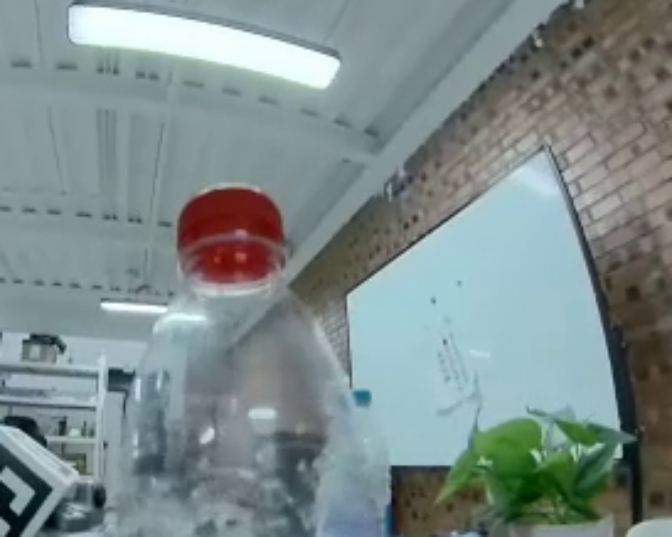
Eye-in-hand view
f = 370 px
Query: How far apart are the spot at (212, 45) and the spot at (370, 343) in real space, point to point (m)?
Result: approx. 1.567 m
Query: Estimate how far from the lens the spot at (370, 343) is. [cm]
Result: approx. 179.7 cm
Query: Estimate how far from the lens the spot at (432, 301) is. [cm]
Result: approx. 150.4 cm
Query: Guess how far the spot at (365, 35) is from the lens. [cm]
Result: approx. 211.6 cm
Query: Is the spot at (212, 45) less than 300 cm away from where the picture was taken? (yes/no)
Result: yes
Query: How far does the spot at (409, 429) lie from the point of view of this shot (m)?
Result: approx. 1.427 m
